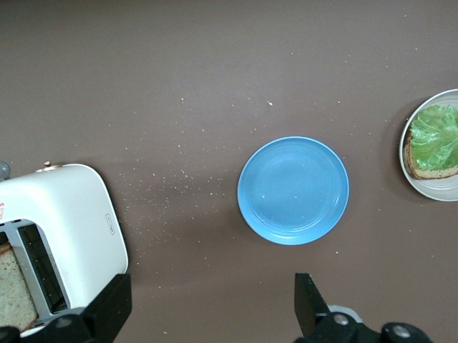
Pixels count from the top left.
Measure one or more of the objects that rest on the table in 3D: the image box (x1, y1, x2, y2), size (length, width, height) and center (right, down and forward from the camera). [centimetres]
blue plate: [238, 136, 349, 245]; [19.3, 19.2, 2.1]; [11.6, 3.6, 50.4] cm

